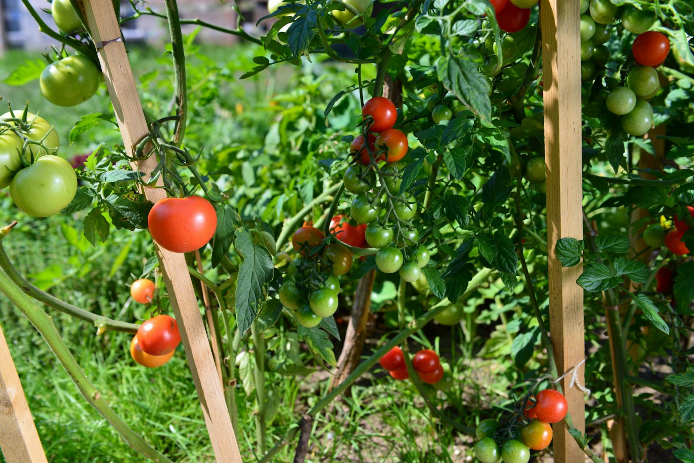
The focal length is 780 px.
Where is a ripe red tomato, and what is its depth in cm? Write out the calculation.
Position in the image: (182, 223)
Endpoints: (149, 225), (216, 220)
Size in the image = √((216 - 149)² + (225 - 220)²) = 67 px
Actual size ≈ 6.2 cm
Distance from the camera = focal length · actual size / size in the image = 780 · 6.2 / 67 = 72.2 cm
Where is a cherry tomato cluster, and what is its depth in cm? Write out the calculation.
Position in the image: (385, 192)
Endpoints: (372, 98), (404, 279)
Size in the image = √((404 - 372)² + (279 - 98)²) = 184 px
Actual size ≈ 18.7 cm
Distance from the camera = focal length · actual size / size in the image = 780 · 18.7 / 184 = 79.3 cm
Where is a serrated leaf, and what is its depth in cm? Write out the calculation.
Position in the image: (251, 279)
Endpoints: (243, 335), (250, 234)
Size in the image = √((250 - 243)² + (335 - 234)²) = 101 px
Actual size ≈ 10.1 cm
Distance from the camera = focal length · actual size / size in the image = 780 · 10.1 / 101 = 78.0 cm
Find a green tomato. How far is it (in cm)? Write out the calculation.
Position in the image: (44, 186)
Endpoints: (14, 202), (74, 170)
Size in the image = √((74 - 14)² + (202 - 170)²) = 68 px
Actual size ≈ 6.3 cm
Distance from the camera = focal length · actual size / size in the image = 780 · 6.3 / 68 = 72.3 cm
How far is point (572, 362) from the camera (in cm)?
89.3
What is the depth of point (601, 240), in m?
0.87
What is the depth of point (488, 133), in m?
0.77
